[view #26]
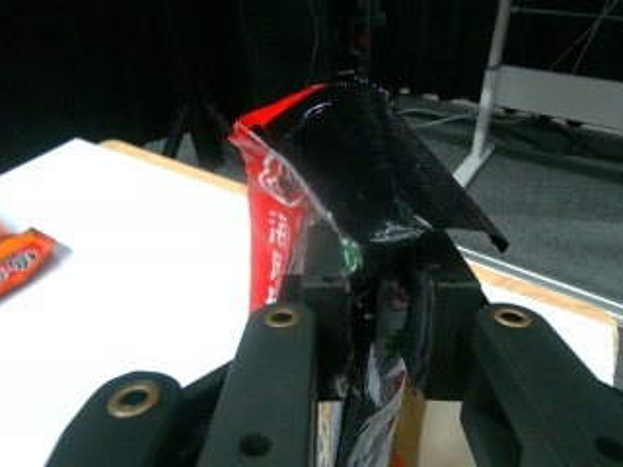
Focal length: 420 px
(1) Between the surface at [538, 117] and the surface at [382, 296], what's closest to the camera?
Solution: surface at [382, 296]
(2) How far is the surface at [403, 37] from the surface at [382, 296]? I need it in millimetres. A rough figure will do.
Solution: 2235
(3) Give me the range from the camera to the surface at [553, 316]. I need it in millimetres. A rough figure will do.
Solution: 373
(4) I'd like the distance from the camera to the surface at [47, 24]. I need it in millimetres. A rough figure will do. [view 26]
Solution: 1211
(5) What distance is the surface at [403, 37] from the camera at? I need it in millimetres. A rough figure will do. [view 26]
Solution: 2051
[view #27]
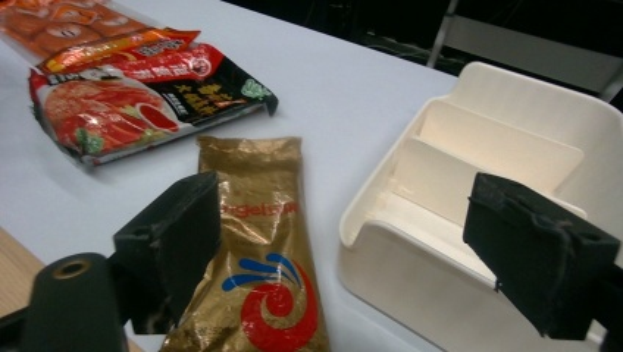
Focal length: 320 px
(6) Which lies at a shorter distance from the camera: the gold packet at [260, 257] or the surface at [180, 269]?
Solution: surface at [180, 269]
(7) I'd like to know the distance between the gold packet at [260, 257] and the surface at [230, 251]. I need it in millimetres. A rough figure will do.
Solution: 20
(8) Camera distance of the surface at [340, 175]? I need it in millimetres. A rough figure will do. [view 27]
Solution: 301
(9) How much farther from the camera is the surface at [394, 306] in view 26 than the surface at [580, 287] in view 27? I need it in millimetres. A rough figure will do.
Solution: 28
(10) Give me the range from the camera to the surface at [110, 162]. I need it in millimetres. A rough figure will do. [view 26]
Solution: 655
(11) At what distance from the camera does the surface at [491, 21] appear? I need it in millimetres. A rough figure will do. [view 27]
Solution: 1674
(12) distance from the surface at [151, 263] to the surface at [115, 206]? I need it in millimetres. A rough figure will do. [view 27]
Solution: 226
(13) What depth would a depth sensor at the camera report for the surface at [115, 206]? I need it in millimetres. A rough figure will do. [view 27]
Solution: 251
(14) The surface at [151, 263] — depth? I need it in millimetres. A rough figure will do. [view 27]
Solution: 61
